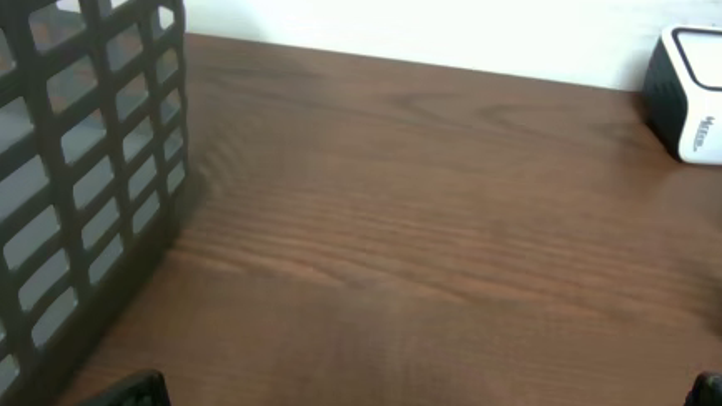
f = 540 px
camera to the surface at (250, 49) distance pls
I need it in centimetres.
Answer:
60.4 cm from the camera.
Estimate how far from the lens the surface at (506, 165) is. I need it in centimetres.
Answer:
Close to 44.3 cm.
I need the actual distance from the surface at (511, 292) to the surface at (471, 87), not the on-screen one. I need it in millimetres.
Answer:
Best guess: 292 mm.
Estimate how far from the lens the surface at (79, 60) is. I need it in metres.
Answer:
Looks like 0.213 m.
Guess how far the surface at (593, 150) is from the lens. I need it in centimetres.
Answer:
Approximately 47.1 cm.
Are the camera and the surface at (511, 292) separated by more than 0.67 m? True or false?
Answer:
False.
